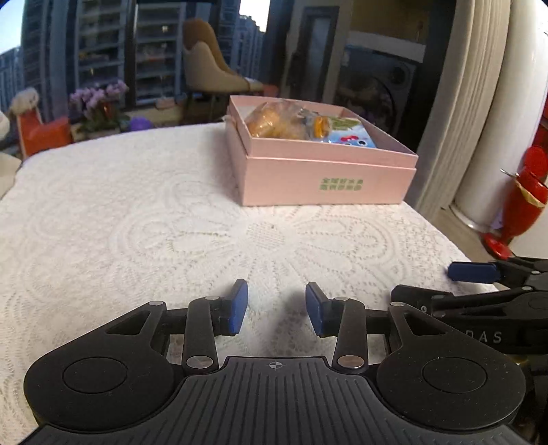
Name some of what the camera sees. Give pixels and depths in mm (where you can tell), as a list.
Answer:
- red vase (521, 202)
- pink box (322, 178): 236 mm
- white lace tablecloth (137, 212)
- blue packet (353, 139): 306 mm

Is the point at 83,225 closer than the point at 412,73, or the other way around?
the point at 83,225

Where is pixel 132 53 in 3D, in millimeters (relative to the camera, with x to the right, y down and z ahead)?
(-1091, -1322, 1389)

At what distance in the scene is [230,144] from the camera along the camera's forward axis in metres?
0.319

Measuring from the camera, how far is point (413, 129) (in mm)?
1238

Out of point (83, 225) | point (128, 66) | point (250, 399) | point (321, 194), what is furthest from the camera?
point (128, 66)

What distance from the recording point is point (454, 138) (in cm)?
76.5

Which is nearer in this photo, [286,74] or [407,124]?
[407,124]

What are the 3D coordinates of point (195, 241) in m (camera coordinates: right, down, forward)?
(-0.063, 0.011, 0.193)

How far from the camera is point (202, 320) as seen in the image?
8.5cm

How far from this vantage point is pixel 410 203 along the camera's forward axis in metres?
0.895

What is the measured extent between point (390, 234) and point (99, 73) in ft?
7.484

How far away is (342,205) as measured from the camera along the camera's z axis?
266 millimetres

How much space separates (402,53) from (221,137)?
142.6 centimetres

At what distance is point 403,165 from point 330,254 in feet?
0.451

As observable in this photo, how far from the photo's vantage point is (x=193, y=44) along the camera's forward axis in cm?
122.1

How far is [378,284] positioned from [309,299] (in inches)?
3.03

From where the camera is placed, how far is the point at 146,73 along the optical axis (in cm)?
159.4
